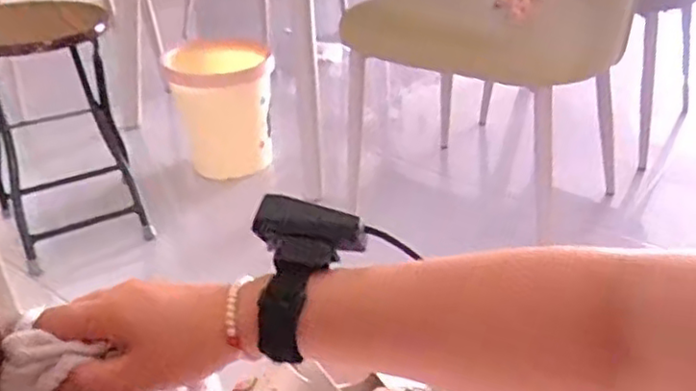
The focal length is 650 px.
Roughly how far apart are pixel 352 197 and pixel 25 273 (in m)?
0.819

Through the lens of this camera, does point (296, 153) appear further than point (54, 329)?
Yes

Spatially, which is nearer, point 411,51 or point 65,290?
point 411,51

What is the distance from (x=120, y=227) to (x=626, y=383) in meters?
1.236

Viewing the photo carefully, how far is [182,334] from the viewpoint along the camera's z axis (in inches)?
15.73

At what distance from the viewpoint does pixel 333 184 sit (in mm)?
1784

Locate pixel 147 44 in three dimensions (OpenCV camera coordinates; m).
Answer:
(-0.606, -0.459, 2.028)

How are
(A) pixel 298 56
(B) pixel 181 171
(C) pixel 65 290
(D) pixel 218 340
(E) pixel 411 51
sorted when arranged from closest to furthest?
1. (D) pixel 218 340
2. (E) pixel 411 51
3. (C) pixel 65 290
4. (A) pixel 298 56
5. (B) pixel 181 171

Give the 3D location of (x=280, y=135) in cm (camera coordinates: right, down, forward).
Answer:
(-17.6, -15.6, 171.3)

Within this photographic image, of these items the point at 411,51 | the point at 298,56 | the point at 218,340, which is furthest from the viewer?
the point at 298,56

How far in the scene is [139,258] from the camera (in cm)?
144.0

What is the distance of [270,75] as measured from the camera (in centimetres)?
163.7

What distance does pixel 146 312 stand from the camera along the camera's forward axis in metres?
0.407

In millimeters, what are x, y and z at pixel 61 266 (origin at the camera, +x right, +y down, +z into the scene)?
(-581, 145, 1362)

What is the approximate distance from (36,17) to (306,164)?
71.4cm

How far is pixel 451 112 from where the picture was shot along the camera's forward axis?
5.980 ft

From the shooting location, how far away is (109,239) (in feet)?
4.580

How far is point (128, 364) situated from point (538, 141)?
1.003m

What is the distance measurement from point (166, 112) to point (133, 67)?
0.549 feet

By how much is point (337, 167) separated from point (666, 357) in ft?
4.745

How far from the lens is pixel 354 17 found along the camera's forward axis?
45.27 inches

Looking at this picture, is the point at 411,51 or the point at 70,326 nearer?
the point at 70,326

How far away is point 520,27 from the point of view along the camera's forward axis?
119.5 centimetres
